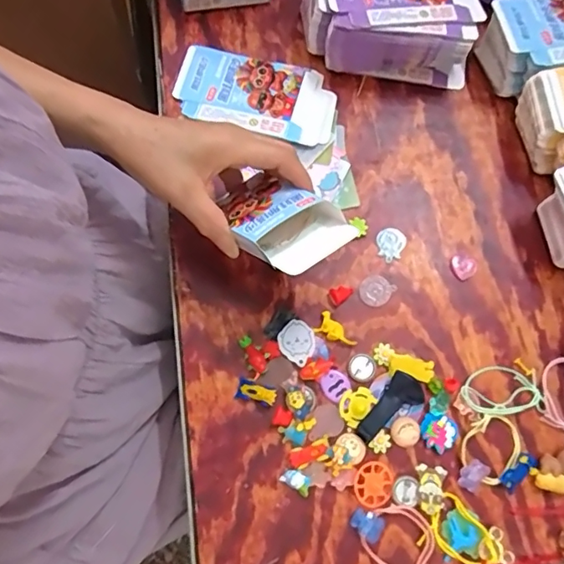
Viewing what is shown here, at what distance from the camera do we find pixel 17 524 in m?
0.381

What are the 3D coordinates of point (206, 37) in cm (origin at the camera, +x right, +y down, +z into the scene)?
(-7.7, -24.8, 52.8)

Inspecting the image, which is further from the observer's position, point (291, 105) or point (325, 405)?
point (291, 105)

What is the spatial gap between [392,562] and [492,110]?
42.5 cm

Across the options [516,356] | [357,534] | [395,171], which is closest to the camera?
[357,534]

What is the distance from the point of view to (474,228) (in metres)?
0.481

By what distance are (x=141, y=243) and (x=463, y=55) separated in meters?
0.349

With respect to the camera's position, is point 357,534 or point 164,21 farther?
point 164,21

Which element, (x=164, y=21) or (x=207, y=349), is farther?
(x=164, y=21)

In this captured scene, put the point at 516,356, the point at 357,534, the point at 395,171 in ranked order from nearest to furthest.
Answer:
the point at 357,534 < the point at 516,356 < the point at 395,171

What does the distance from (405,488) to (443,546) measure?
0.049 m

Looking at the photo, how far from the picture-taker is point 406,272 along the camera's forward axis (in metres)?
0.466

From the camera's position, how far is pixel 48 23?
534 millimetres

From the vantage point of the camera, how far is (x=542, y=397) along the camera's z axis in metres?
0.433

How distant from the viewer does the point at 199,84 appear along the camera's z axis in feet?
1.663

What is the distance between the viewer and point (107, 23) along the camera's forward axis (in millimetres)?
538

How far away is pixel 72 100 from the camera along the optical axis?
0.377m

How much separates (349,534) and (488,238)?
0.931ft

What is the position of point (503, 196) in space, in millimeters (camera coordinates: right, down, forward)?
(210, -82, 495)

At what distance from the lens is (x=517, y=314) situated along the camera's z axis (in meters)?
0.459

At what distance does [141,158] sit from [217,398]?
0.651 feet

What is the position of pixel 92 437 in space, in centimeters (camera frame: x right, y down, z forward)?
(-14.5, 11.9, 39.9)

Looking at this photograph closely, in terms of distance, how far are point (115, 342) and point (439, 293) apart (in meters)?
0.280
